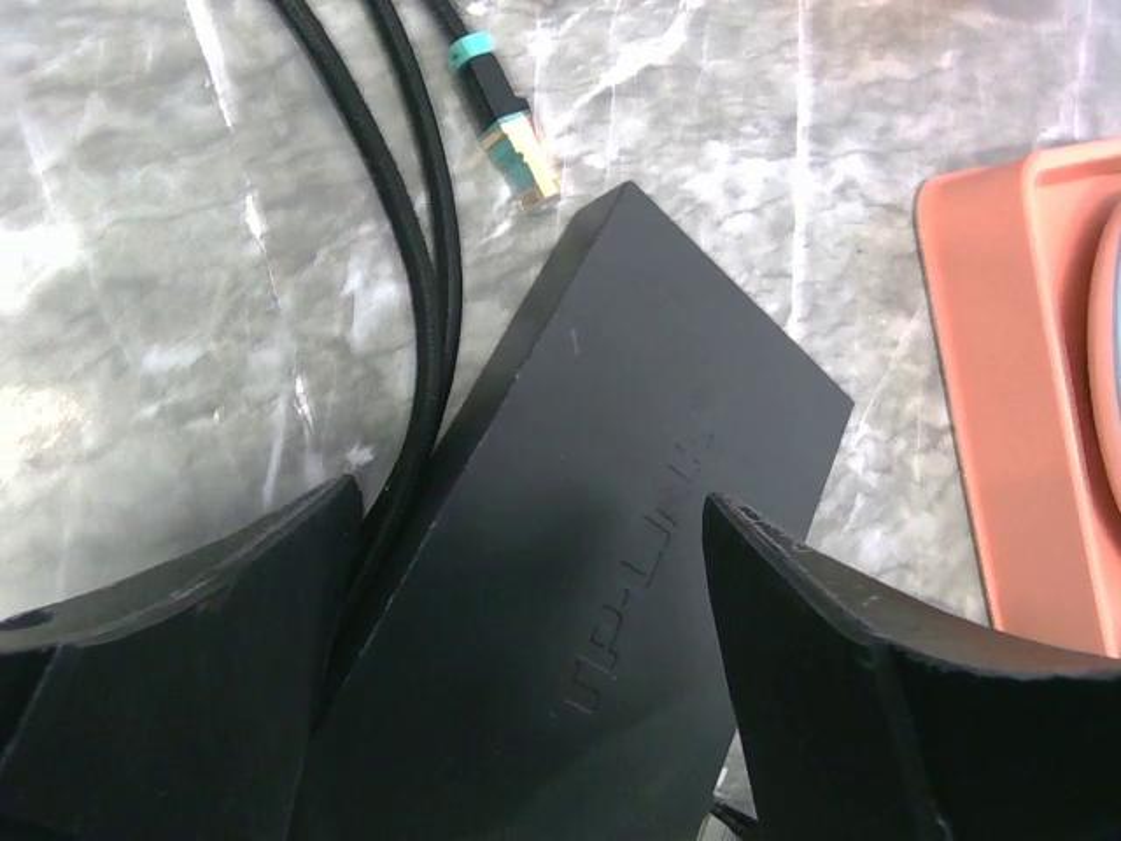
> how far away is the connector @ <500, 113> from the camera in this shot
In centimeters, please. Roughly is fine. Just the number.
17
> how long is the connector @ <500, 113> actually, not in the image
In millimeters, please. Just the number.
45
